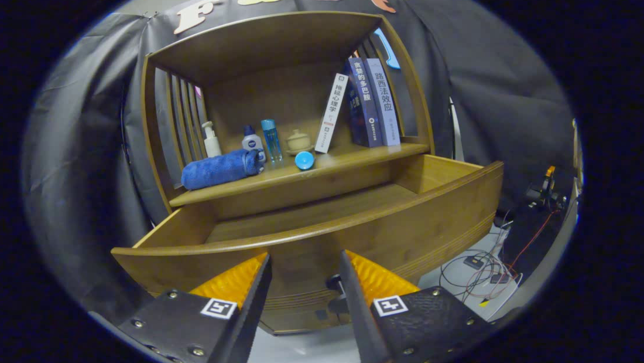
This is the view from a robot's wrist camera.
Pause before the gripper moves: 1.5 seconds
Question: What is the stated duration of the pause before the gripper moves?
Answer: 1.5 seconds

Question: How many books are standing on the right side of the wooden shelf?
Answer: There are three books on the right side of the shelf.

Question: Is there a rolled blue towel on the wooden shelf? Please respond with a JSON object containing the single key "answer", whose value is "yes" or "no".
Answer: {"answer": "yes"}

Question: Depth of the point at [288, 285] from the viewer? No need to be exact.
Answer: The camera is 6 inches from the point at [288, 285].

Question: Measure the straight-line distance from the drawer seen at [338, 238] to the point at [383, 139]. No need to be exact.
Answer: I'd say 14 inches.

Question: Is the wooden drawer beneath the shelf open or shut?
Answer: The drawer is open.

